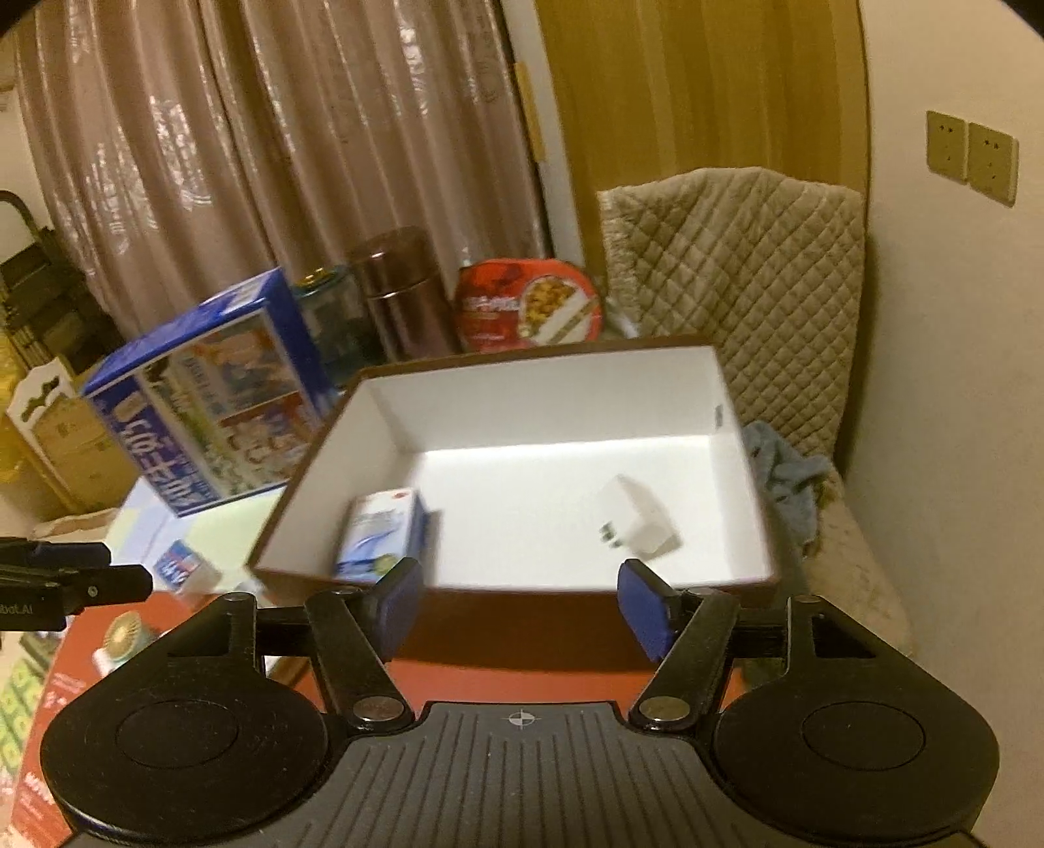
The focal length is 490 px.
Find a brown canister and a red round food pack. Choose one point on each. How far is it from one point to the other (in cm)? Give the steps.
Brown canister: at (404, 293), depth ≈ 57.2 cm
Red round food pack: at (529, 306), depth ≈ 59.3 cm
Difference in the image plane ≈ 15.6 cm
Depth difference = 59.3 - 57.2 = 2.1 cm
Distance = √(difference in the image plane² + depth difference²) = √(15.6² + 2.1²) = 15.7 cm
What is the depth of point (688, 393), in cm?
43.2
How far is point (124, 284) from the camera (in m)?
1.377
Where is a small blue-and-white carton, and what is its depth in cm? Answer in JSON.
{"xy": [381, 534], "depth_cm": 40.2}
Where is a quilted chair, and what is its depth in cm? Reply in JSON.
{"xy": [738, 274], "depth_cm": 61.1}
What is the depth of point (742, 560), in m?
0.300
